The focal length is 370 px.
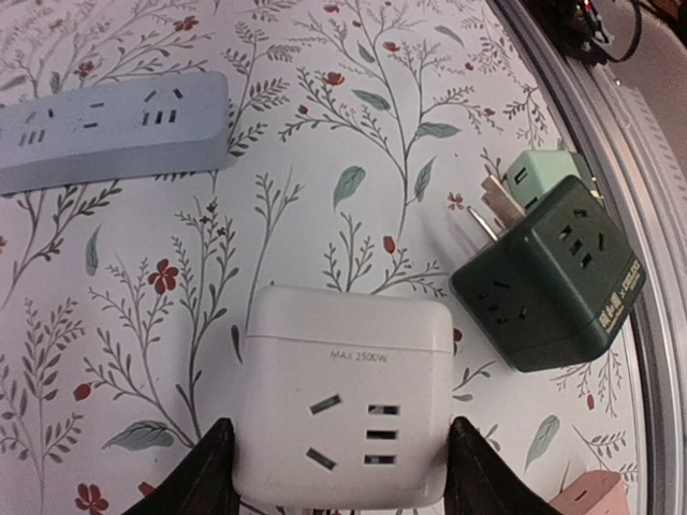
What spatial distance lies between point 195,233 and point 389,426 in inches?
4.56

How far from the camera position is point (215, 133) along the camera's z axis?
0.141 meters

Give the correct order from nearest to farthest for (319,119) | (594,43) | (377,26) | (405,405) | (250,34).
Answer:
(405,405)
(319,119)
(250,34)
(377,26)
(594,43)

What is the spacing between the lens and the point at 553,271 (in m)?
0.107

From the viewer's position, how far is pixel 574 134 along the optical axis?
0.220 metres

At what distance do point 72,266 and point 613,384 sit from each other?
0.926 feet

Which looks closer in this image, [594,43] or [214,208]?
[214,208]

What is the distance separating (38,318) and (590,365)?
27.4cm

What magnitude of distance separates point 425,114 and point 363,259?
10.0 centimetres

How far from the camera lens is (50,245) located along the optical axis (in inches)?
5.44

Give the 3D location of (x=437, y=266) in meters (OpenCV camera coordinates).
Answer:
(0.044, 0.007, 0.164)

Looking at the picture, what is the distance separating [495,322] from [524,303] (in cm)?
2.3

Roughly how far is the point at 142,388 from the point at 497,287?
14.4 cm

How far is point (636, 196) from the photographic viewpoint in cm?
21.2

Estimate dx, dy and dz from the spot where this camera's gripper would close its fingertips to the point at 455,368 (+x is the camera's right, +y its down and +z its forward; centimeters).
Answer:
(4.9, -0.2, 5.5)

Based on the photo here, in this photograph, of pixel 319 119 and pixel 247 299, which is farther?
pixel 319 119

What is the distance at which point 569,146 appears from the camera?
0.213 meters

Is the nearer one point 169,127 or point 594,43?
point 169,127

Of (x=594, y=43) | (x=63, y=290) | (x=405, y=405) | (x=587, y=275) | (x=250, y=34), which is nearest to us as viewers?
(x=405, y=405)

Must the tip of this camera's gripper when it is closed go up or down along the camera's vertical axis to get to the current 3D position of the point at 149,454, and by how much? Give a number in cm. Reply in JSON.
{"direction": "down", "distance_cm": 2.7}

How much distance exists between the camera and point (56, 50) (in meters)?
0.183

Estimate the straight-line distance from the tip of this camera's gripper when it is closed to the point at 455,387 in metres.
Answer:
0.072

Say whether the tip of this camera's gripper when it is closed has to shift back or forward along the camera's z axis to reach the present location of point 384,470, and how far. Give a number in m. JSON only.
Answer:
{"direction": "back", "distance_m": 0.018}

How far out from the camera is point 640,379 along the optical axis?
15.9cm

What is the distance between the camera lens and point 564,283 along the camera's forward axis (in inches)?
4.17

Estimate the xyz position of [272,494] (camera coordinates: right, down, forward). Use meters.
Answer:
(-0.016, 0.056, 0.071)

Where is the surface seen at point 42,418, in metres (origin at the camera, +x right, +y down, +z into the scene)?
(-0.129, 0.072, 0.110)
